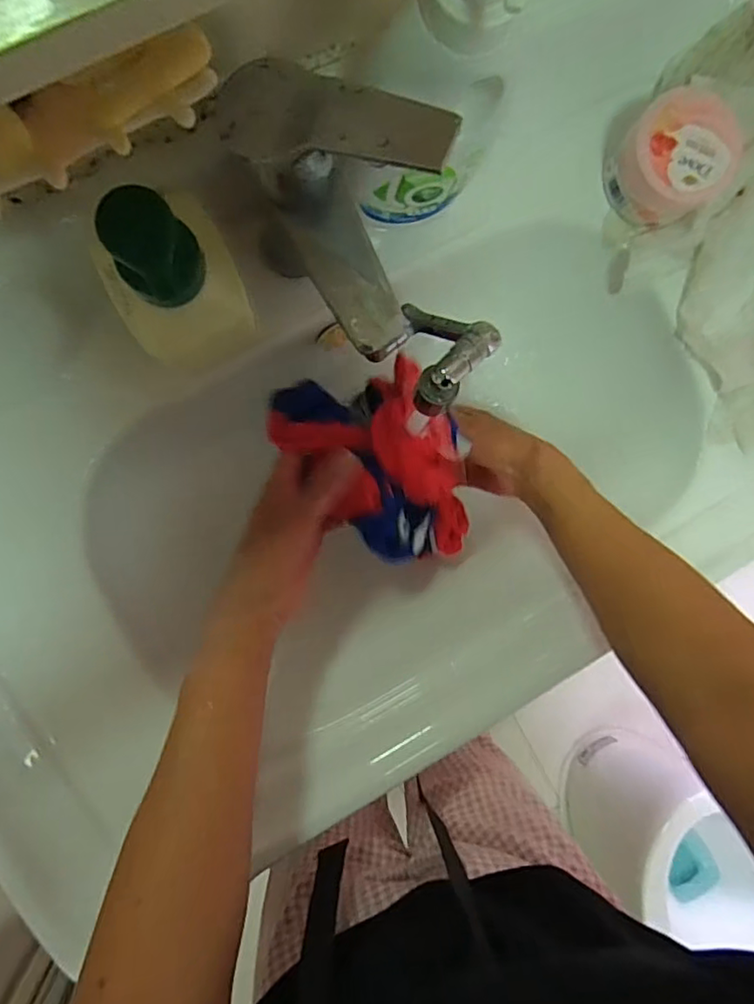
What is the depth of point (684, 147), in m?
0.427
